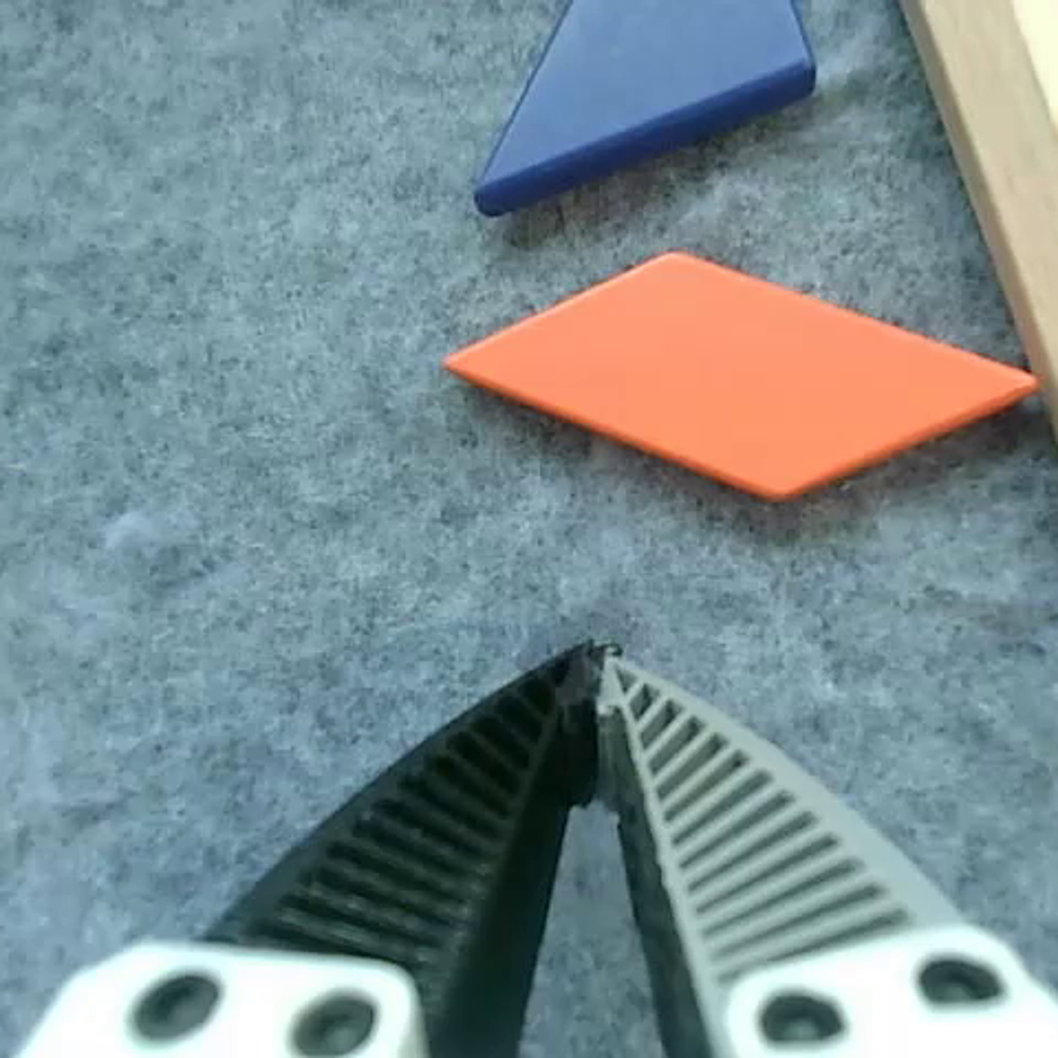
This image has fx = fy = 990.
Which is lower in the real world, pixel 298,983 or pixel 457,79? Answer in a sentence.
It's pixel 457,79.
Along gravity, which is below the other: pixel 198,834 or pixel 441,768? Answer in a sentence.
Pixel 198,834 is lower.
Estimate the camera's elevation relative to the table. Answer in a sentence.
The camera is at 5.2 inches.
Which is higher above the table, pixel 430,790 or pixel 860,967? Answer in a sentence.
Pixel 860,967 is higher.
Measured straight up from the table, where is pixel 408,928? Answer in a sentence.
It's 2.0 inches up.
